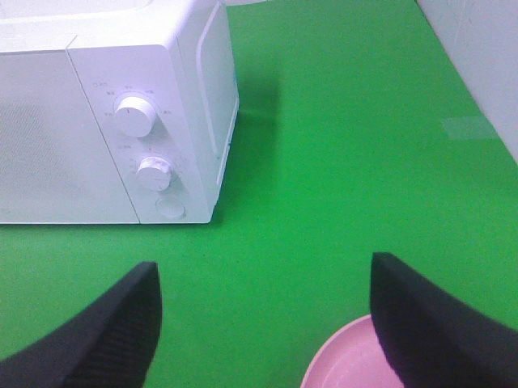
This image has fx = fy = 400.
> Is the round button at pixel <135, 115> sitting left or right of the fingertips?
Pretty sure it's left.
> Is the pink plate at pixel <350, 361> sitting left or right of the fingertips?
Pretty sure it's right.
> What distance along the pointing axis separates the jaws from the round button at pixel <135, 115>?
Still 279 mm.
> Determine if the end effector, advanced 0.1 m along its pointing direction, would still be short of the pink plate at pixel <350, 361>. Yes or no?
Yes.
